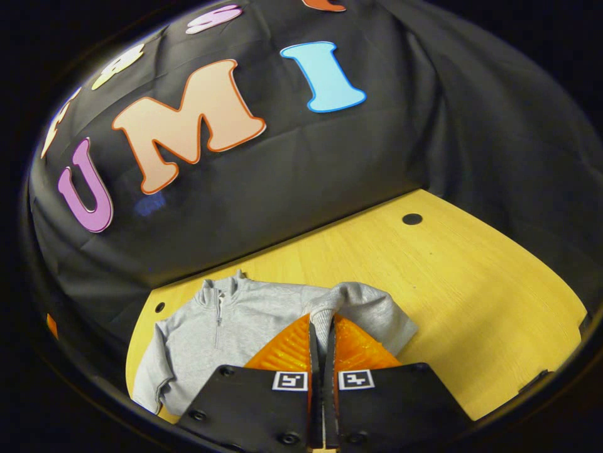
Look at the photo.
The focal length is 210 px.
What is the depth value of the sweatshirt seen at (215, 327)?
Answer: Roughly 38.3 cm
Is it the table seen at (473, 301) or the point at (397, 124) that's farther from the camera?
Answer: The point at (397, 124)
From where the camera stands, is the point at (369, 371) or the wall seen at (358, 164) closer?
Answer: The point at (369, 371)
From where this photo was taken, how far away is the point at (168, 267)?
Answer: Roughly 59.0 cm
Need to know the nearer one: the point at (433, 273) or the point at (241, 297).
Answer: The point at (433, 273)
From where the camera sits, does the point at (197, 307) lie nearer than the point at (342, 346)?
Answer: No
